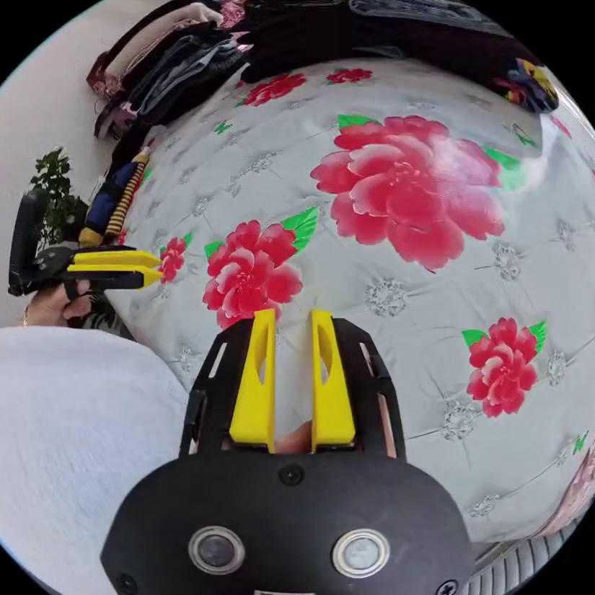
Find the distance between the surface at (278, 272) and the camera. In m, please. Looks like 0.156 m.
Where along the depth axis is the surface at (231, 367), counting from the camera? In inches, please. I'd estimate 3.0 in.
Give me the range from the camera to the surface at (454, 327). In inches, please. Estimated at 3.9 in.
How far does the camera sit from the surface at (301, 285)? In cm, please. Close to 14.5 cm.
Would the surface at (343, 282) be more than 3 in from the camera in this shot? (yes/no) yes
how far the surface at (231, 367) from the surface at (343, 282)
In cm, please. Looks like 9.0 cm.
